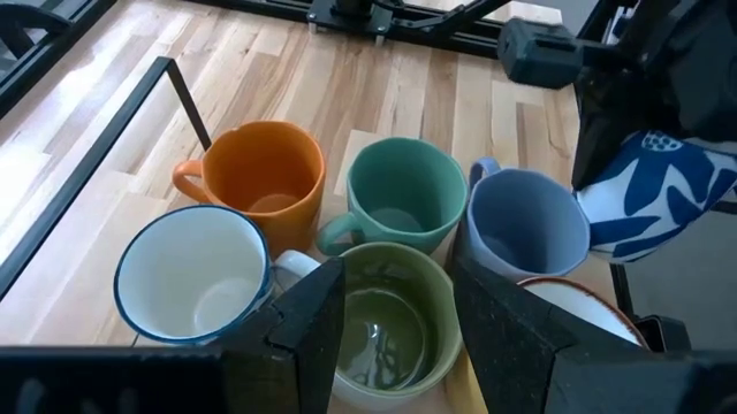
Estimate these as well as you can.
Relative to the camera, the spot at column 671, row 56 sits at a depth of 19 centimetres.
The spot at column 531, row 25 appears at a camera distance of 20 centimetres.
distance from the spot at column 442, row 192 to the spot at column 523, row 248 is roughly 9 centimetres
Between the spot at column 442, row 192 and the spot at column 61, row 245, the more distant from the lens is the spot at column 61, row 245.
Of the spot at column 409, row 206 and the spot at column 98, row 120, the lower depth value goes to the spot at column 409, row 206.
